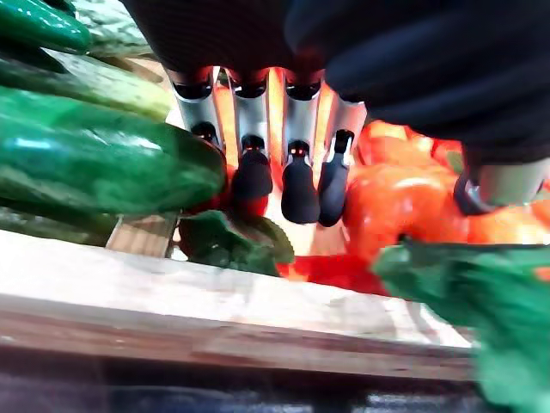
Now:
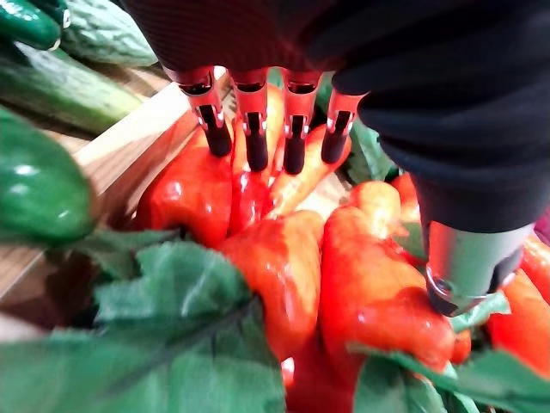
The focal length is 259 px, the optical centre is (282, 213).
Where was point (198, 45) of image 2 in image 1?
on the gripper
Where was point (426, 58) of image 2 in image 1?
on the gripper
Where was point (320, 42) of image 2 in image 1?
on the gripper
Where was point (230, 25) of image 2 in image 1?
on the gripper
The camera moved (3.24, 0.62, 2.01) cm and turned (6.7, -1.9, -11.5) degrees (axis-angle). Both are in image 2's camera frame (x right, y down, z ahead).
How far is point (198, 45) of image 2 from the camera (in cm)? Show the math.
Match in image 1: it moves with the camera, so can't triangulate
Depth ≈ 7.2 cm
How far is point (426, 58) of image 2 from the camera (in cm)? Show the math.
Match in image 1: it moves with the camera, so can't triangulate
Depth ≈ 4.6 cm
